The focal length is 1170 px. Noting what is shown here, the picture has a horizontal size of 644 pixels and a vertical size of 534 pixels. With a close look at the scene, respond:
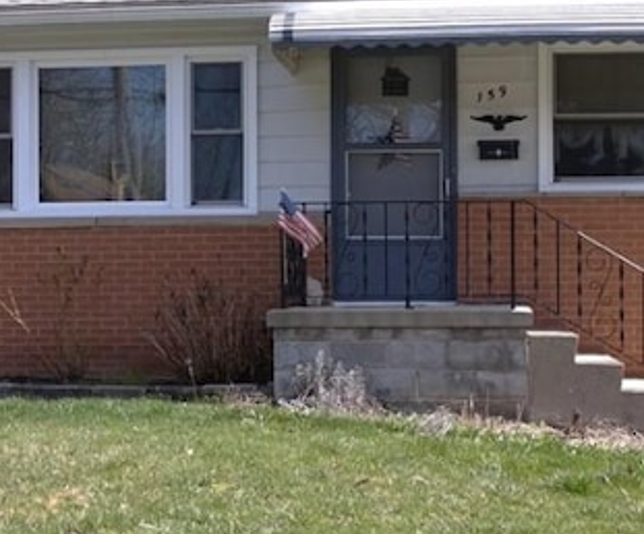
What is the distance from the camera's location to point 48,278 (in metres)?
10.1

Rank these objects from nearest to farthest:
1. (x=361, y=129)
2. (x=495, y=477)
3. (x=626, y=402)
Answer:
(x=495, y=477)
(x=626, y=402)
(x=361, y=129)

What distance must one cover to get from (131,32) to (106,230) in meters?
1.70

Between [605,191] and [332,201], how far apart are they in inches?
87.1

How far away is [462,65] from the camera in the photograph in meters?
9.54

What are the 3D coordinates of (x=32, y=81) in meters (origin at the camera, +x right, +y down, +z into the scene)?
(-2.50, -1.60, 10.12)

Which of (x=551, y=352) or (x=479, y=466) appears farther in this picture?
(x=551, y=352)

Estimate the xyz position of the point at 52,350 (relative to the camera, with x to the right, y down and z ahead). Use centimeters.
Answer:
(-228, 71, 1004)

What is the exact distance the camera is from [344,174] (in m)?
9.66

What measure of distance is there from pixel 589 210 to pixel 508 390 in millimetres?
1901

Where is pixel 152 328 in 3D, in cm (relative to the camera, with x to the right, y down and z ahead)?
(-143, 51, 995)

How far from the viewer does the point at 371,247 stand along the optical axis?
967cm

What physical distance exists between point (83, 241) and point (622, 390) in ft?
15.3

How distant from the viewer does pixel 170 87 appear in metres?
9.94

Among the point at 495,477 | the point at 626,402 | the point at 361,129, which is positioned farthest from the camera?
the point at 361,129

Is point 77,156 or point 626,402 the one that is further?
point 77,156

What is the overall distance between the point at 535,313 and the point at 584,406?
4.51 ft

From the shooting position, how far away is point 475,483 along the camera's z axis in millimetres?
6189

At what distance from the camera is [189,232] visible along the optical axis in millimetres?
9921

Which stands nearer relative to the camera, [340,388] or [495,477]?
[495,477]

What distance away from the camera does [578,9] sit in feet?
28.8

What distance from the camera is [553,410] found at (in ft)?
27.1

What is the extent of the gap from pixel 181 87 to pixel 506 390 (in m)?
3.81
